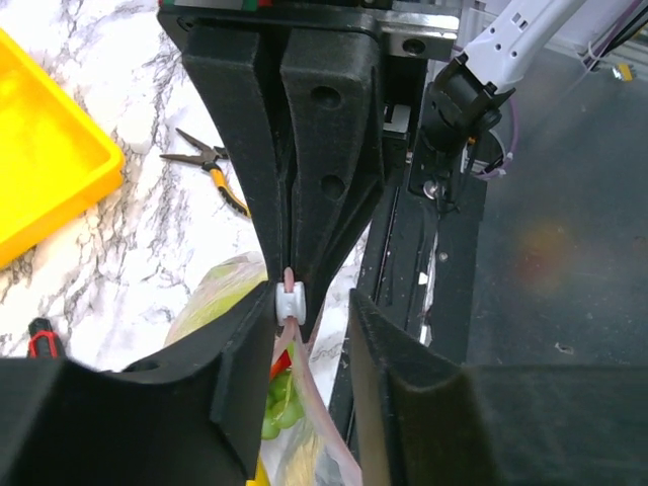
Q1. How distant is the spot at pixel [68, 174] from the spot at pixel [412, 36]? [mm] A rough figure will do.
A1. 507 millimetres

Q2. I need to know which is nearer the camera, the spot at pixel [243, 328] or the spot at pixel [27, 119].
A2. the spot at pixel [243, 328]

Q3. What's the distance between the spot at pixel [4, 272] and the spot at pixel [624, 49]? [mm] A rough figure will do.
A3. 1018 millimetres

Q4. What's the distance to the spot at pixel [4, 272] from the camera position? [mm] A rough figure will do.
A4. 434 millimetres

